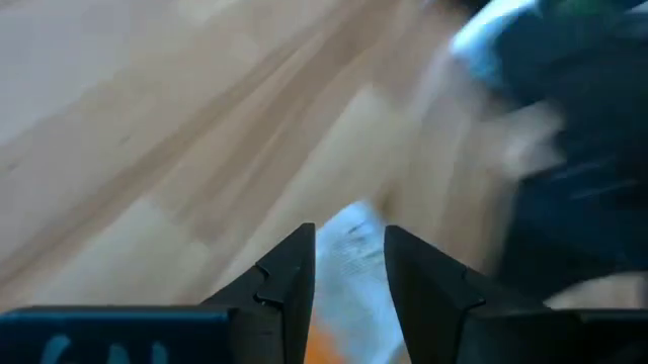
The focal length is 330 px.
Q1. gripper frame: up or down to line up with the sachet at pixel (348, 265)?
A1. Down

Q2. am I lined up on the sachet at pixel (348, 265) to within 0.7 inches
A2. No

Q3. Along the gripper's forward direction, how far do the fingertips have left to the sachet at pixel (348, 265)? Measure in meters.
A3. 0.033 meters

